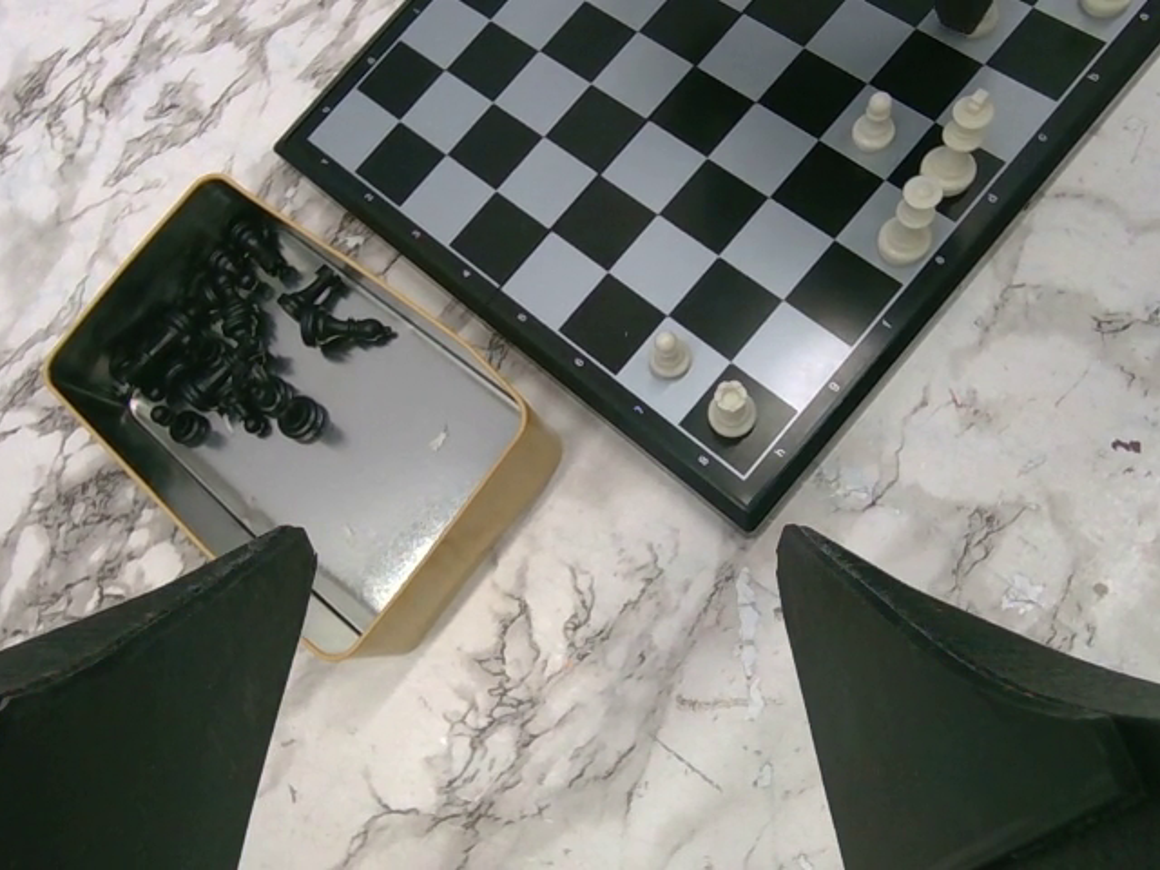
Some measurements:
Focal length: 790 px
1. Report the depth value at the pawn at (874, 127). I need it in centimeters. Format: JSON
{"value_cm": 30.4}
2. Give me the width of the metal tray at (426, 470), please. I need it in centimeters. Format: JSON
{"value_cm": 13.1}
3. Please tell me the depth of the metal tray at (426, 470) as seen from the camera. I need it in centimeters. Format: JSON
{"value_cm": 32.9}
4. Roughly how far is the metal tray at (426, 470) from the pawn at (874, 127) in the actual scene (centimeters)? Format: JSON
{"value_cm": 22.5}
